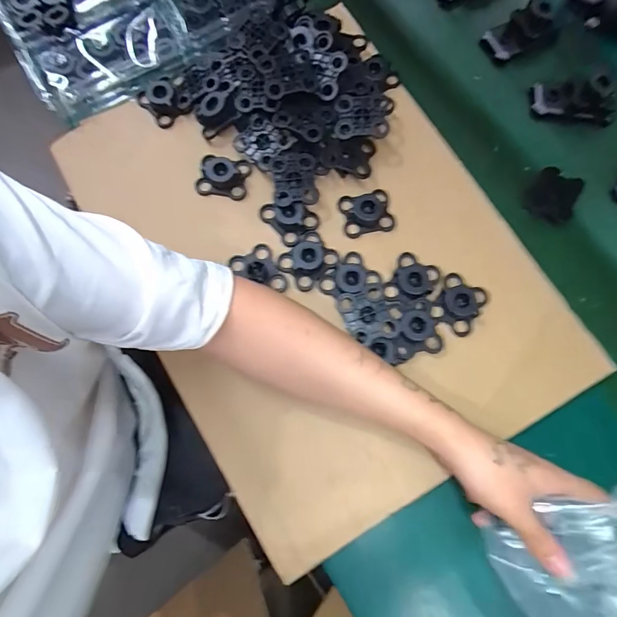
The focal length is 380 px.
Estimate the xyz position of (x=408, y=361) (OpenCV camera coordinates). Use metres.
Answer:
(0.105, 0.055, 0.402)

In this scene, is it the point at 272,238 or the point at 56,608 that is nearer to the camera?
the point at 56,608

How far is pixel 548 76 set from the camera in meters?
0.51

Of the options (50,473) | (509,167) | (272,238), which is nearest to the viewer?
(50,473)

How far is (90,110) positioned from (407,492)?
0.57 meters

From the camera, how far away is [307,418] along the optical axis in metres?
0.39

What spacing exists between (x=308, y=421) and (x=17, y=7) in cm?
63.5

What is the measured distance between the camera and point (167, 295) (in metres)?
0.26

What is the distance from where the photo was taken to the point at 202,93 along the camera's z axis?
0.46 metres

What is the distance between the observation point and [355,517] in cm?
36.5

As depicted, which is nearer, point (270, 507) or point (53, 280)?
point (53, 280)

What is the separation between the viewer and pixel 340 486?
375mm

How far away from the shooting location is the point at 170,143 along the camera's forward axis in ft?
1.52

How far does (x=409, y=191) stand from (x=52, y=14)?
19.95 inches

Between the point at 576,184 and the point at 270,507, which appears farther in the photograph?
the point at 576,184

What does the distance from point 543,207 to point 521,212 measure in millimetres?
23

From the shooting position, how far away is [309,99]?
42.4 cm

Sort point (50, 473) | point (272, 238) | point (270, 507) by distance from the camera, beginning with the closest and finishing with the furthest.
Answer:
point (50, 473) < point (270, 507) < point (272, 238)

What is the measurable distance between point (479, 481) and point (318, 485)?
0.15m

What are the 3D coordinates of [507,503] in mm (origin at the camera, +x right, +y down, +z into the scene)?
(157, 154, 303)

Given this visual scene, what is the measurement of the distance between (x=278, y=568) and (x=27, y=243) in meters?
0.33

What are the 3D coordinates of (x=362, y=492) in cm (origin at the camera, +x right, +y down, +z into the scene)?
(5.3, 17.9, 37.2)

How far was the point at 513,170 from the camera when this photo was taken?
0.48 metres
